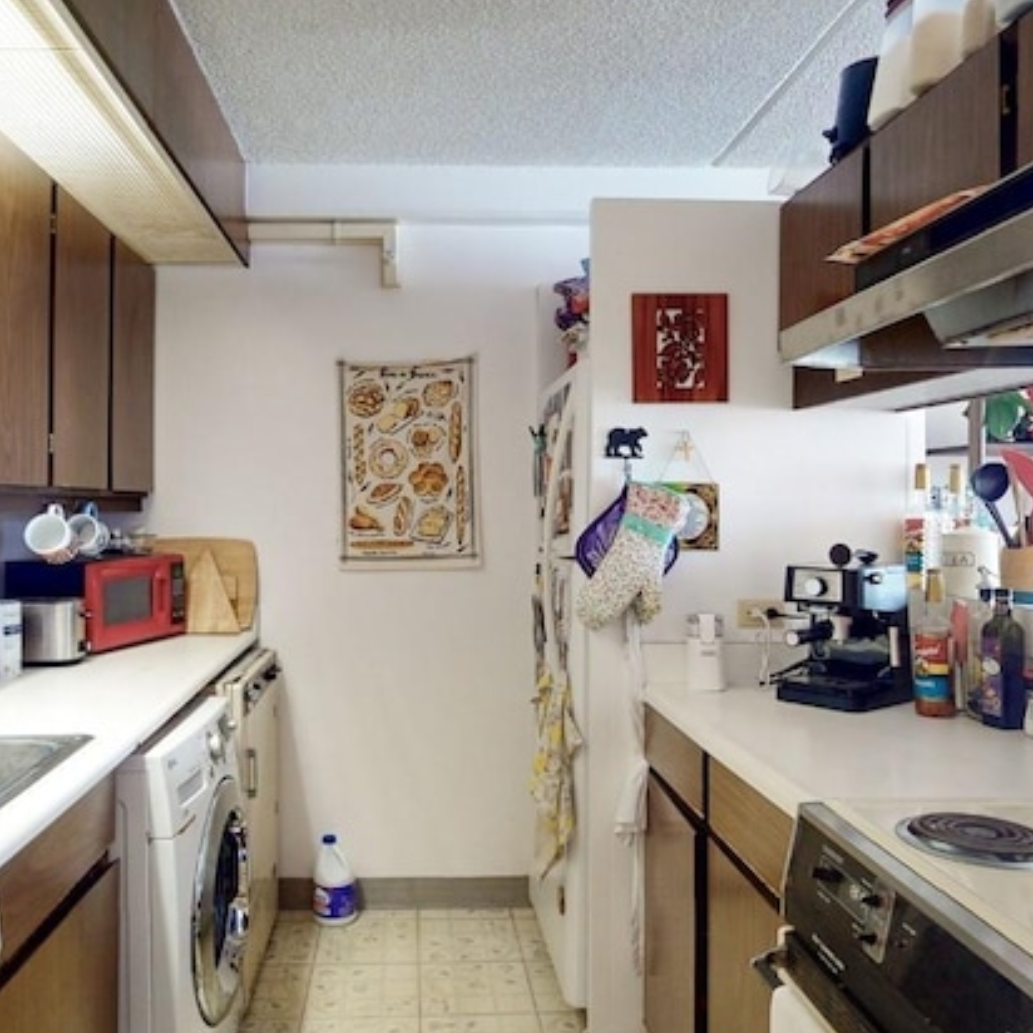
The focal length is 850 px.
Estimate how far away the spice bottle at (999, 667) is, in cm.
165.4
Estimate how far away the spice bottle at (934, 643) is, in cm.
177.6
